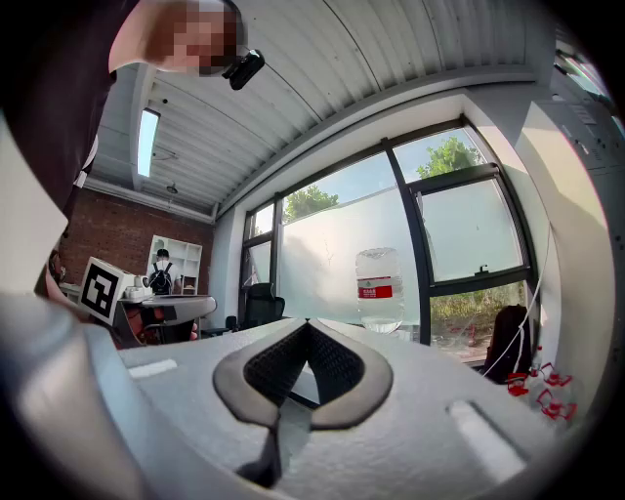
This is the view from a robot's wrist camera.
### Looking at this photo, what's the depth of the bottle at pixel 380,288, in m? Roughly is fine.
~0.7 meters

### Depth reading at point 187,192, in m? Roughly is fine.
~2.4 meters

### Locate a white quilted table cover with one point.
can't see any white quilted table cover

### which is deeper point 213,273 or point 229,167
point 213,273

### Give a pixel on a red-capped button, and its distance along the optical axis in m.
not in frame

